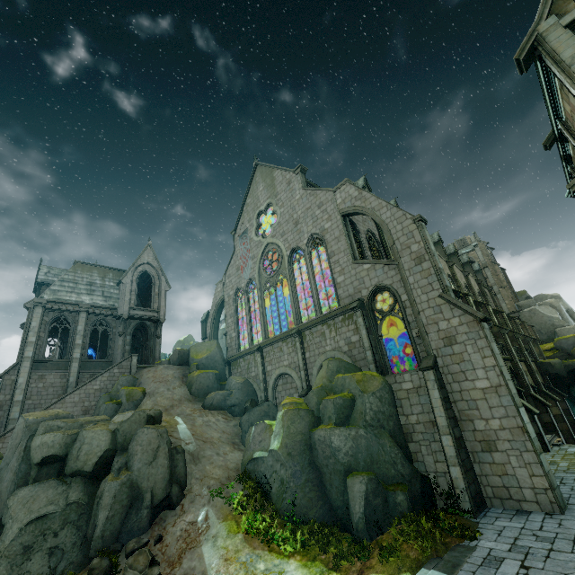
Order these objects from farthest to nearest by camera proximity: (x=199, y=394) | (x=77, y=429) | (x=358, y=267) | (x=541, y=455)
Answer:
1. (x=199, y=394)
2. (x=358, y=267)
3. (x=77, y=429)
4. (x=541, y=455)

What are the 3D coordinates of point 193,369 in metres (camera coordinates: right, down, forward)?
(-8.57, 7.50, 26.23)

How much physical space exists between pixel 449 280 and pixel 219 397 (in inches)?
1218

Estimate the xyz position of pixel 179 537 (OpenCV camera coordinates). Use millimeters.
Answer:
(-4489, 10376, 11922)

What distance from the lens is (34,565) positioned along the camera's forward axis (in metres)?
11.8

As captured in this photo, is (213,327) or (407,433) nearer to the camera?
(407,433)

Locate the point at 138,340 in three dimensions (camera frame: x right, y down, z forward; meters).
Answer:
(-18.78, 6.64, 36.31)

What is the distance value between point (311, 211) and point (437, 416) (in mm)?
17049

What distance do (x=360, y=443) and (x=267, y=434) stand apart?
5497 mm

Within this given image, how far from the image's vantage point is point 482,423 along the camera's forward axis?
1281 cm

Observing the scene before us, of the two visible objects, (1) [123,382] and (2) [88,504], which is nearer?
(2) [88,504]

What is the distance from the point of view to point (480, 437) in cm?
1277

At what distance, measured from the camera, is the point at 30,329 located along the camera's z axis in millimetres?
24703

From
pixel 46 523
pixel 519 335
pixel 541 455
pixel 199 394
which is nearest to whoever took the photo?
pixel 541 455

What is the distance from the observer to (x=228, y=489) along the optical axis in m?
14.4

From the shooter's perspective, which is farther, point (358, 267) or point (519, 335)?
point (519, 335)

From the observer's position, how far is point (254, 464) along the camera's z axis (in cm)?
1559

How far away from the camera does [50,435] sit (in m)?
14.3

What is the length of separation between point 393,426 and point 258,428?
757 centimetres

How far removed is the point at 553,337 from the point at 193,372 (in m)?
52.0

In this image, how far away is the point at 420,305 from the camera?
15.8 m

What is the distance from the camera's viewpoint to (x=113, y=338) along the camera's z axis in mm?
29281

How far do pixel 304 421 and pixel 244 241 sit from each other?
67.8ft
